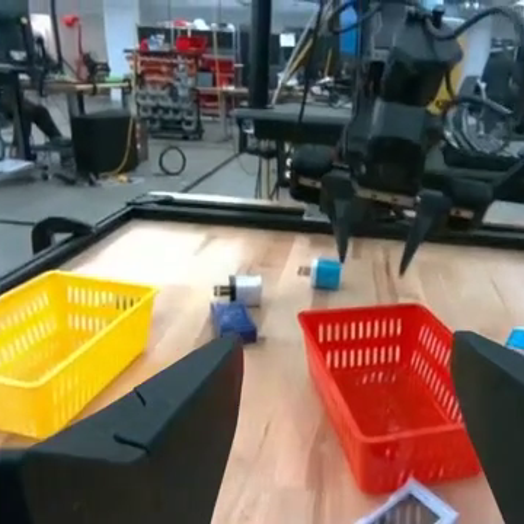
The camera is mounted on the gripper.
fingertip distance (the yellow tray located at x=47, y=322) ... 397 millimetres.
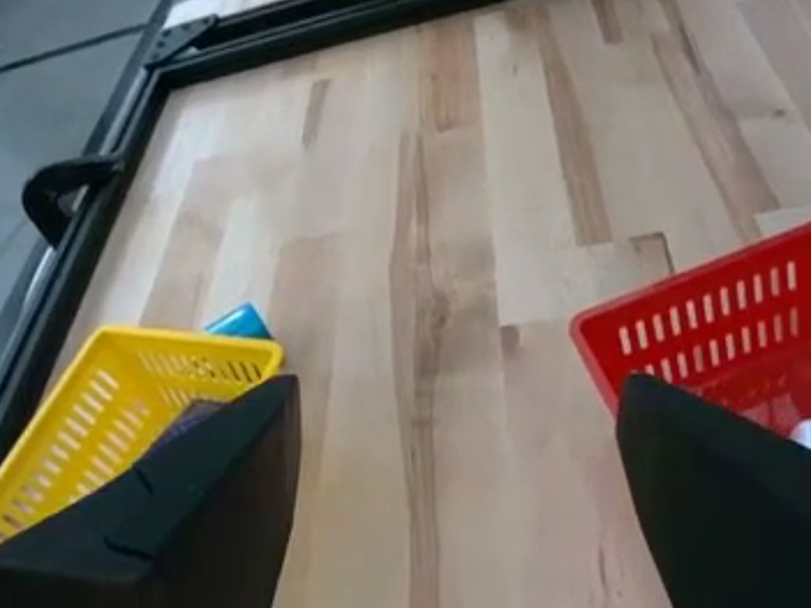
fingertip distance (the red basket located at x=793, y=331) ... 243 millimetres.
